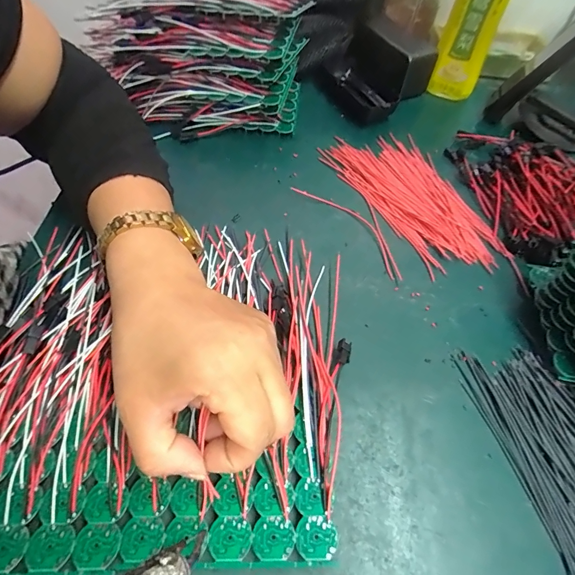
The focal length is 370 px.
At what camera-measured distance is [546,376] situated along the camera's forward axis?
0.25m

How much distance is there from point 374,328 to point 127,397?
0.17m

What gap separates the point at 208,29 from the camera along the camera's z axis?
1.204 ft

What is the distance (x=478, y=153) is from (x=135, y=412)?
0.42 meters

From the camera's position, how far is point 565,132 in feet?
1.35

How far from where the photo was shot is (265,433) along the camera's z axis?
16.8 centimetres

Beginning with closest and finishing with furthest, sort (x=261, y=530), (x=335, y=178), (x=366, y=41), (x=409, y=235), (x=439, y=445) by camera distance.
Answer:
(x=261, y=530) < (x=439, y=445) < (x=409, y=235) < (x=335, y=178) < (x=366, y=41)

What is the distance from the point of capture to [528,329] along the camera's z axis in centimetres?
27.0

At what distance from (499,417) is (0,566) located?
0.921 feet

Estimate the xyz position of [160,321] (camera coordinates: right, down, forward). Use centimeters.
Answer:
(-6.0, 1.6, 17.6)

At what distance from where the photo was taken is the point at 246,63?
366 mm

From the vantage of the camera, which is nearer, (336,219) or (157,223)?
(157,223)

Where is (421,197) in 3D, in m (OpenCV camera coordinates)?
(0.128, -0.087, 0.355)

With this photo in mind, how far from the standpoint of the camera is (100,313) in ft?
0.82

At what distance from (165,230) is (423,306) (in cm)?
19.4

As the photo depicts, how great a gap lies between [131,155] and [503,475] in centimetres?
31.5

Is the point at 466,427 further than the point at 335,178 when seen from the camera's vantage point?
No

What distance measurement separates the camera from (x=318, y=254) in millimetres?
307

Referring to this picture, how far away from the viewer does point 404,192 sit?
1.177ft

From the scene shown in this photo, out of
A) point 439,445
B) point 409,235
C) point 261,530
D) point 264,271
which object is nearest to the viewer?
point 261,530

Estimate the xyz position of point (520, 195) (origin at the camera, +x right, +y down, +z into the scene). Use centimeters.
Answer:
(21.7, -8.6, 34.6)

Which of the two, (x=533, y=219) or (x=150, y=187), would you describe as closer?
(x=150, y=187)

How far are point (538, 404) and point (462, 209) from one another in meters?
0.18
